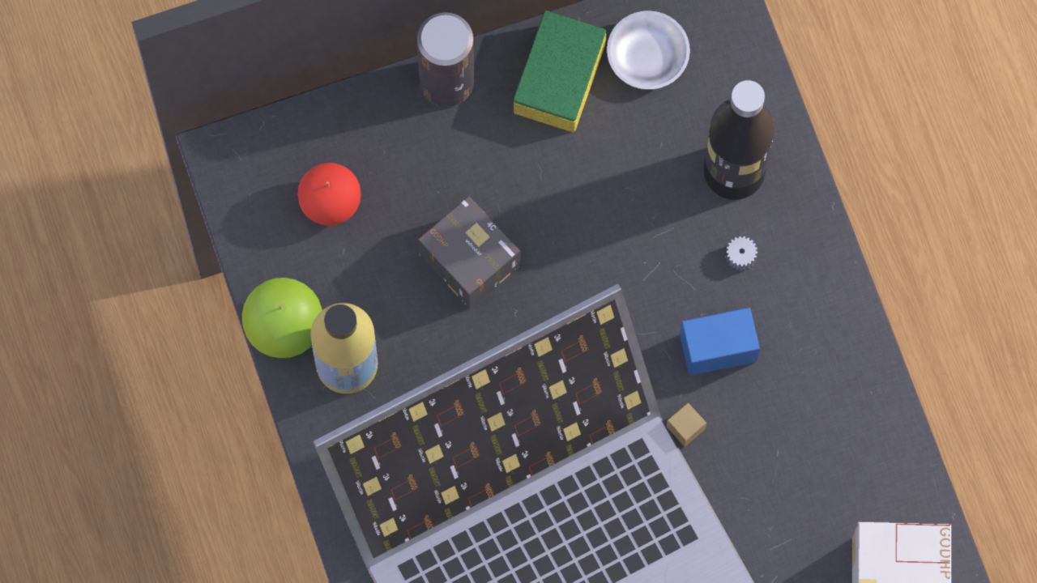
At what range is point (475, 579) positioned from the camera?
3.83 meters

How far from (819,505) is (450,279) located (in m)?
0.41

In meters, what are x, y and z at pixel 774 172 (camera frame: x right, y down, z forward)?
(0.248, -0.115, 3.949)

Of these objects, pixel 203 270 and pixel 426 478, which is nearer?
pixel 426 478

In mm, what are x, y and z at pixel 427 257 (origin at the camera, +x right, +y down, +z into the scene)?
(-87, -32, 3903)

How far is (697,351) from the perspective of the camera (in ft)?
12.63

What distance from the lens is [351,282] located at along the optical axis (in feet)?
12.86

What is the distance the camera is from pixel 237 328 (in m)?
4.54

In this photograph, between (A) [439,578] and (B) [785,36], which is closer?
(A) [439,578]

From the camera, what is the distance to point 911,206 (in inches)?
180.29

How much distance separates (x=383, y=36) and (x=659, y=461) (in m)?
0.51

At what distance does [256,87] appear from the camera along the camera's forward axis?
157.48 inches

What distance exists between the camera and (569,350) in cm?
375.1

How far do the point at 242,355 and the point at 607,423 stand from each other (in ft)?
2.60

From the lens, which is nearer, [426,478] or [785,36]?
[426,478]

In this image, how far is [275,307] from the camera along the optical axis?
12.592 feet

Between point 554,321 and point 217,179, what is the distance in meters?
0.42
